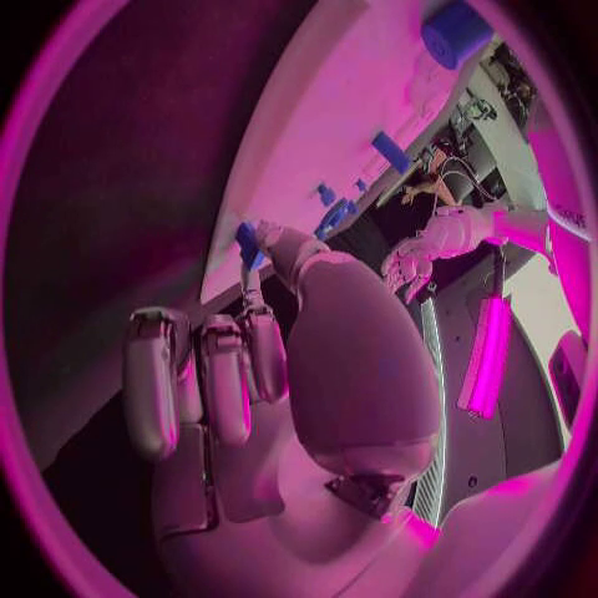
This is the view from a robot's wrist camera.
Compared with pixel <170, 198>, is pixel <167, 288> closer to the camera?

No

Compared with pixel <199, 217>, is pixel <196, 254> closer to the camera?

No

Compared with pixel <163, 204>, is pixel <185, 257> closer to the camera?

No

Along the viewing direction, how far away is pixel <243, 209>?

Around 0.096 m

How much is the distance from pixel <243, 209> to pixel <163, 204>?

Around 0.047 m

